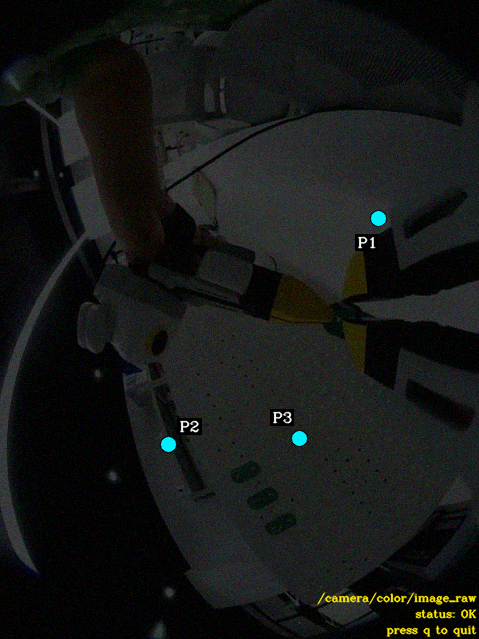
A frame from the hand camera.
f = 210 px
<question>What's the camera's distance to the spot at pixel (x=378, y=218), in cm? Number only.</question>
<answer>23.7</answer>
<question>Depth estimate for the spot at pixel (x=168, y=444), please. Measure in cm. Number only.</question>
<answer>189.2</answer>
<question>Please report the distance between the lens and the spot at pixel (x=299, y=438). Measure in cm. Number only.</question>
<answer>28.0</answer>
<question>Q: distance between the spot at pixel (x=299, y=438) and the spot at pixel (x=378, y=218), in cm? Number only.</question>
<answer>35.3</answer>
